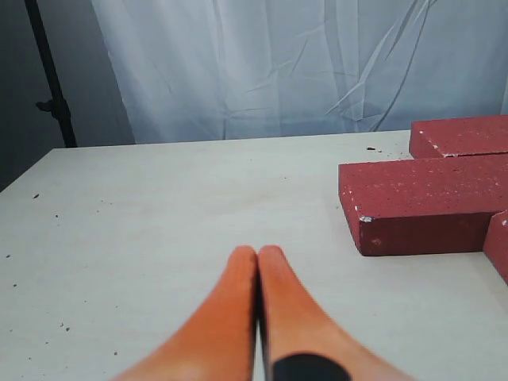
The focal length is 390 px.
distance from fingertips to the brick located at (424, 205): 0.323 meters
